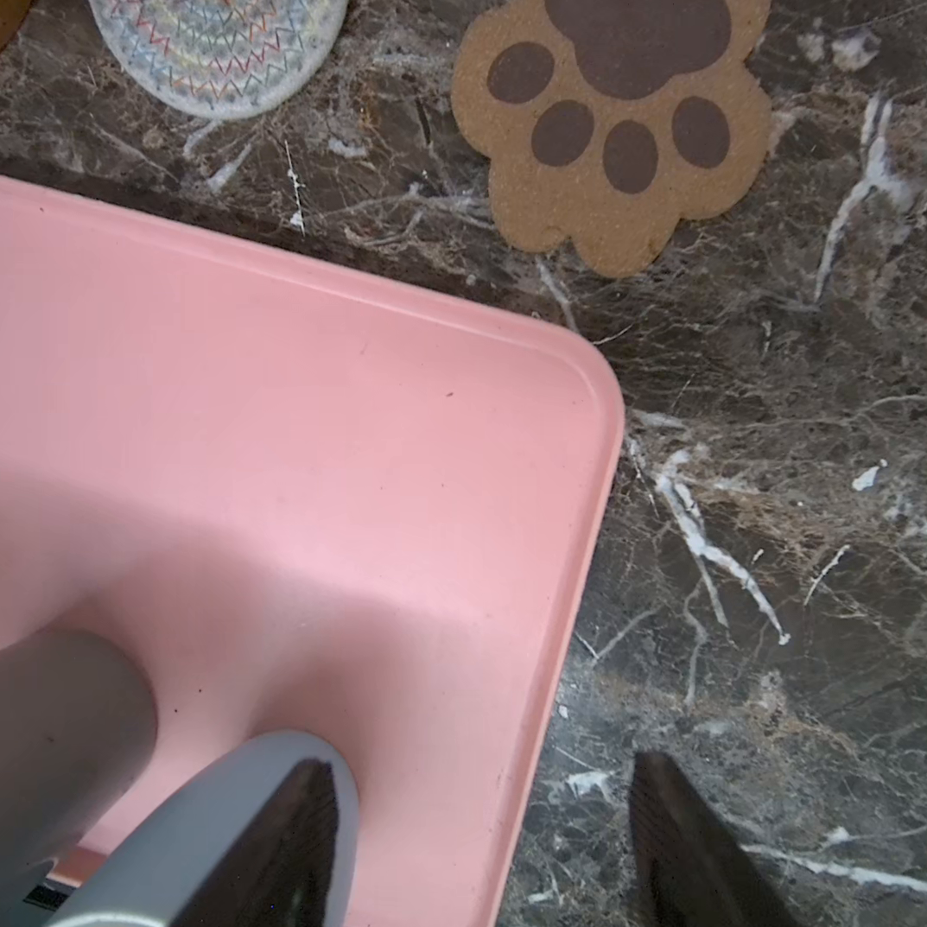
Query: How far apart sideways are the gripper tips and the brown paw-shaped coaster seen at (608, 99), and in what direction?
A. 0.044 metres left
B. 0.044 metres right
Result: B. 0.044 metres right
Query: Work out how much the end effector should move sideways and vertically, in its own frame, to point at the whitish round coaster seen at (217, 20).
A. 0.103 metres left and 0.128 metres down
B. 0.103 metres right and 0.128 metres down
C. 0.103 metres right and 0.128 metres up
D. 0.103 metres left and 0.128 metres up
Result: D. 0.103 metres left and 0.128 metres up
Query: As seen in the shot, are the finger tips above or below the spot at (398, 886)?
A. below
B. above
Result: B. above
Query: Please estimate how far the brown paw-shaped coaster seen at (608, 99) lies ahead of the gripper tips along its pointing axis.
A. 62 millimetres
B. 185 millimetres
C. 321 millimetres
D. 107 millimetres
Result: B. 185 millimetres
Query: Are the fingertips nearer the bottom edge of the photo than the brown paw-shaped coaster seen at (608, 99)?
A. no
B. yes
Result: B. yes
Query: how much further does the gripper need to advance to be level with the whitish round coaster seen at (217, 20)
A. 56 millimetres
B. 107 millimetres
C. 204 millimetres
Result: C. 204 millimetres
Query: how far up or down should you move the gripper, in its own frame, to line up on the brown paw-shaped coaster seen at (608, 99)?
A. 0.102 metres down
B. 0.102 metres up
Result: B. 0.102 metres up
